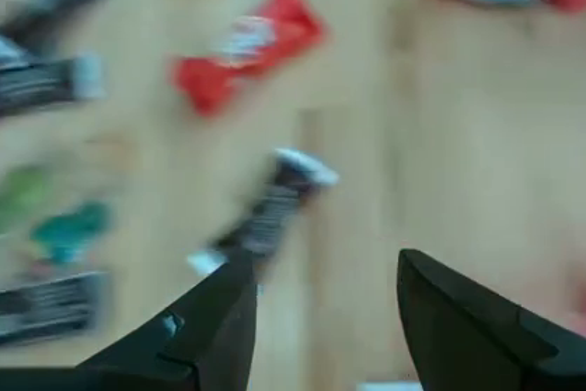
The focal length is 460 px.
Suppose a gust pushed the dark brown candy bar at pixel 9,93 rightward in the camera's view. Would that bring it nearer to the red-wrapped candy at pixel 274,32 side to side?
yes
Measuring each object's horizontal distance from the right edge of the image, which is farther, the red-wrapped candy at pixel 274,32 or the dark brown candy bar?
the dark brown candy bar
